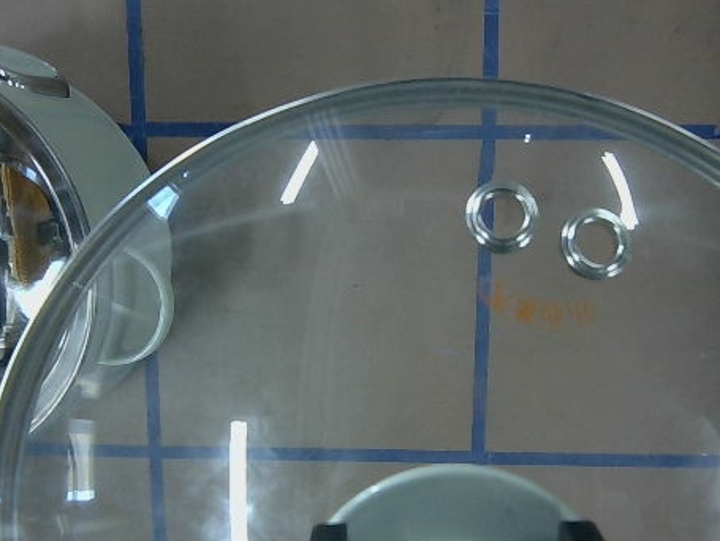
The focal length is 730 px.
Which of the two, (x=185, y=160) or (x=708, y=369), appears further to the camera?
(x=708, y=369)

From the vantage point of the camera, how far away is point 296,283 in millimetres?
502

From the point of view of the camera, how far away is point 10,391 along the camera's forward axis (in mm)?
192

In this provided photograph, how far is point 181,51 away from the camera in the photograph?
0.512m

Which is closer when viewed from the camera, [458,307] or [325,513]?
[458,307]

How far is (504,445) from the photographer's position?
0.534 m

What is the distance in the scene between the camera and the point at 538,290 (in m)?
0.504

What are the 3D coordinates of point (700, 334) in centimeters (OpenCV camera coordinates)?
(23.0, 4.3, 48.2)

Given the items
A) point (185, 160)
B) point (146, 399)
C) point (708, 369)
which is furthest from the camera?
point (146, 399)

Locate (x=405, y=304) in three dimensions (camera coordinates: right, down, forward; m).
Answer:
(0.032, 0.024, 0.505)

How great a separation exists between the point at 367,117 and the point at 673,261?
0.324 meters

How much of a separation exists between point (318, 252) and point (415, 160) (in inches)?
3.41

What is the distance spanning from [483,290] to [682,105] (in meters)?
0.184

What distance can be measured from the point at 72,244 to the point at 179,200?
22.8 cm

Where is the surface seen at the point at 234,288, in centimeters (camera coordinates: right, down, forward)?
(-8.6, 1.3, 50.9)

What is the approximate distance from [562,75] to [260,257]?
0.239 metres

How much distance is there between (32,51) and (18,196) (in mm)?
113

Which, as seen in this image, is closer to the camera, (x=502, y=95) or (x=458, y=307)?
(x=502, y=95)

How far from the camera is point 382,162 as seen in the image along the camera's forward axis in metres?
0.475

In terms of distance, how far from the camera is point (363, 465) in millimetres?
544

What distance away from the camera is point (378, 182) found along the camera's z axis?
18.90 inches

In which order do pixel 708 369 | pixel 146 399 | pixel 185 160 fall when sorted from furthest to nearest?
pixel 146 399
pixel 708 369
pixel 185 160

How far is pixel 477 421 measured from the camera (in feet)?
1.750
